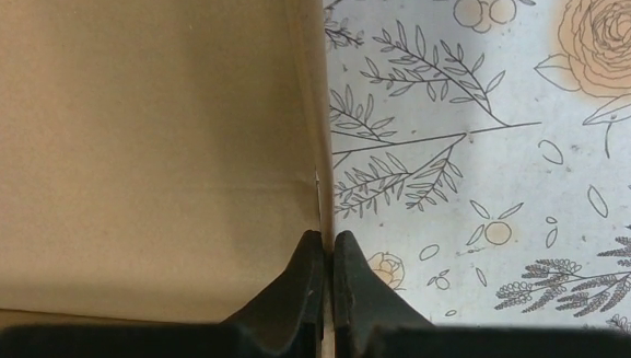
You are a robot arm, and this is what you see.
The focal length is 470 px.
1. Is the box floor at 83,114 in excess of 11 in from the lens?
no
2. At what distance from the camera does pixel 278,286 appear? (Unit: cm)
Relative to the camera, pixel 278,286 sits at a depth of 9.8 cm.
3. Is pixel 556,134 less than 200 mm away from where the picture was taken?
yes
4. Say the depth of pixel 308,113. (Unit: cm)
From the viewpoint of this photo, pixel 308,113 is 14.1 cm away.
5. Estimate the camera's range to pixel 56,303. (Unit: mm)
Pixel 56,303 has a depth from the camera of 197 mm.
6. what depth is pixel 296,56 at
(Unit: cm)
Measured from the camera, pixel 296,56 is 13.9 cm away.
